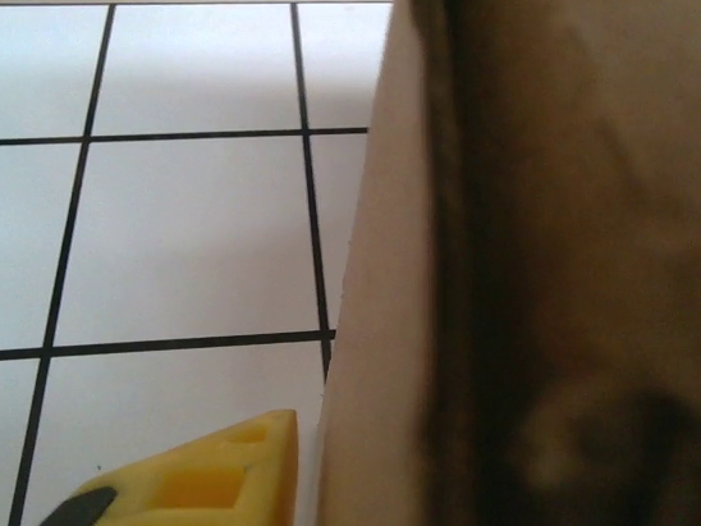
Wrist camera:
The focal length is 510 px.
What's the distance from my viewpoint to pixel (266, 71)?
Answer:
I'd estimate 9.9 in.
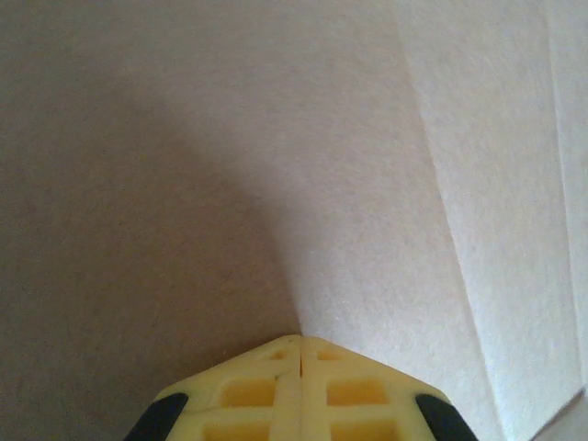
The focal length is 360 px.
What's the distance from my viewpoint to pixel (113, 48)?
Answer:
I'd estimate 2.5 in.
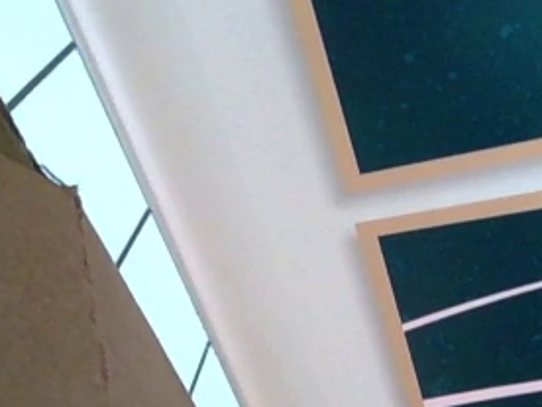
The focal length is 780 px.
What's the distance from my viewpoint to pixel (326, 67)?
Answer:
I'd estimate 16.9 in.
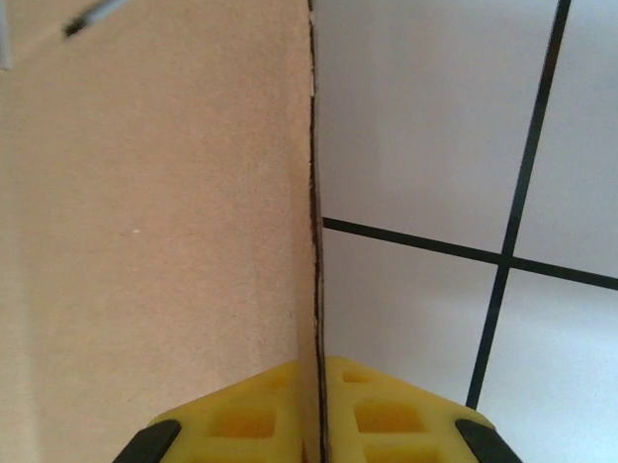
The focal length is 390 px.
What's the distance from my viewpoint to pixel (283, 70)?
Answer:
I'd estimate 6.1 in.
